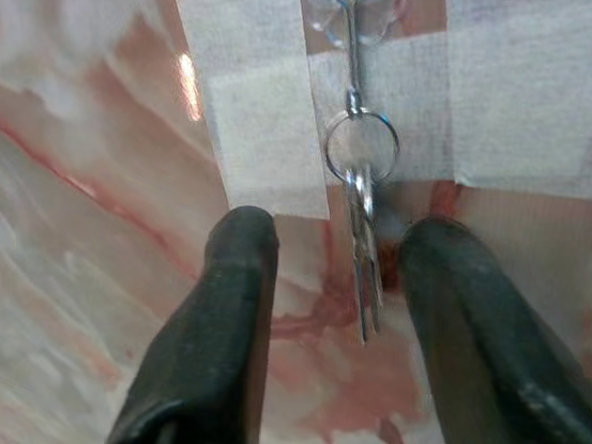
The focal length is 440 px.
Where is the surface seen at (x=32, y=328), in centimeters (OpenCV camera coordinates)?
(-13.7, 5.6, 23.0)

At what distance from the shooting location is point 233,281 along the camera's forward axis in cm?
7.7

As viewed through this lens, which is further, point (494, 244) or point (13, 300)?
point (13, 300)

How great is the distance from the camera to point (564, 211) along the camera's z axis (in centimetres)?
8.9

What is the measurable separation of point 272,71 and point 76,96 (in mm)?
66

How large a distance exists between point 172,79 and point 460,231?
8.1cm

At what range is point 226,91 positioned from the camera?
0.357ft

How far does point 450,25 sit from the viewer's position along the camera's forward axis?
82 millimetres

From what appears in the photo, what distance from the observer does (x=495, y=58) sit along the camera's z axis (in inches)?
3.18

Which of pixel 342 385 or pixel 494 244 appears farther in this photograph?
pixel 342 385

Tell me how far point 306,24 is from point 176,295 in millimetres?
108

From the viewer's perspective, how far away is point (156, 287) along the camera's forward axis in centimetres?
16.3

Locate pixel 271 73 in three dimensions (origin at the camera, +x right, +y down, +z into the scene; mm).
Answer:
(-6, -35, 101)

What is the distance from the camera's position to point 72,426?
0.28m

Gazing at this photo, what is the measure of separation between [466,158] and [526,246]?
0.03 meters

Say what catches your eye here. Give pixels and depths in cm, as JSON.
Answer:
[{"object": "keys", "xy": [362, 245], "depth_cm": 11.4}, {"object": "hook", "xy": [352, 20], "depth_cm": 8.9}]

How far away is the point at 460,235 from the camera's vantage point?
9.6cm

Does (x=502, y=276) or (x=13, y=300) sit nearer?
(x=502, y=276)
